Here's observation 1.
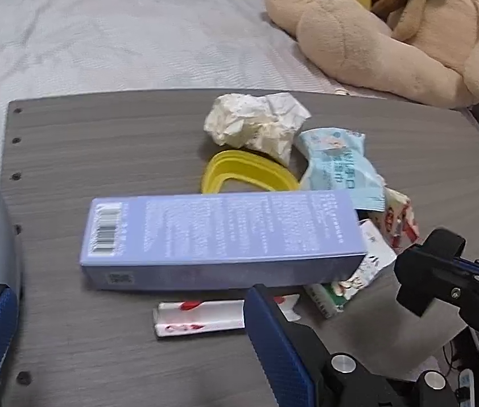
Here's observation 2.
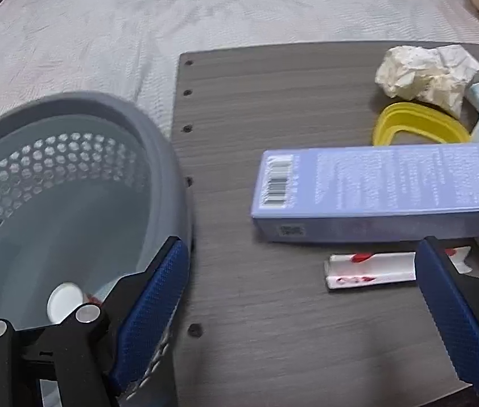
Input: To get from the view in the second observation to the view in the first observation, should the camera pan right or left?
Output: Right
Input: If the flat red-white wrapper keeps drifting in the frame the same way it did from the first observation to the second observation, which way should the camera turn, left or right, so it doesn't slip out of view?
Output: Right
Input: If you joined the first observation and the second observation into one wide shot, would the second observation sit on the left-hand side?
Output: Yes
